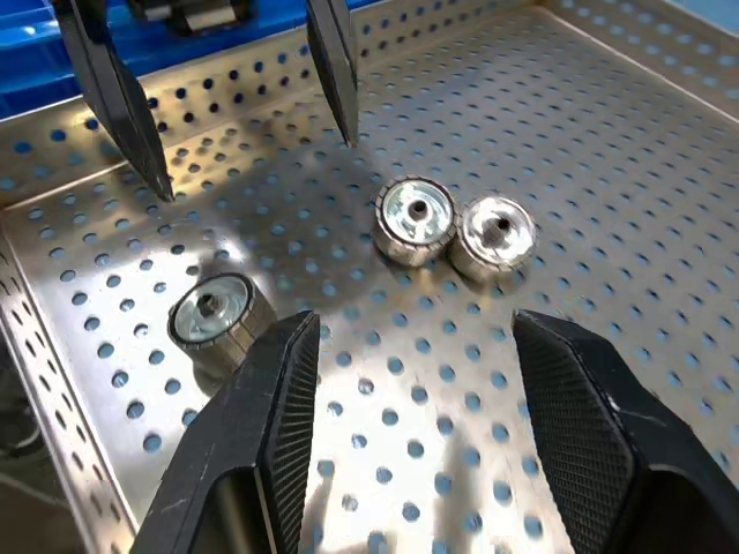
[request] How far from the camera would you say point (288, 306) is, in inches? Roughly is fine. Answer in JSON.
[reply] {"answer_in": 8}
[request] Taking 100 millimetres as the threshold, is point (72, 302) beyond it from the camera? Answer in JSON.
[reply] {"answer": true}
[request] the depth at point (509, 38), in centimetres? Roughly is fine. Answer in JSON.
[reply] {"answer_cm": 34}
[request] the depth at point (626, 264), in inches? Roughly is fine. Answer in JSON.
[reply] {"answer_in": 9}
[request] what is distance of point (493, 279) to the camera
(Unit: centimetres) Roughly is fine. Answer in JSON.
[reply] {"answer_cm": 21}
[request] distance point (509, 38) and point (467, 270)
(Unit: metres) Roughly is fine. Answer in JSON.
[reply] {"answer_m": 0.23}
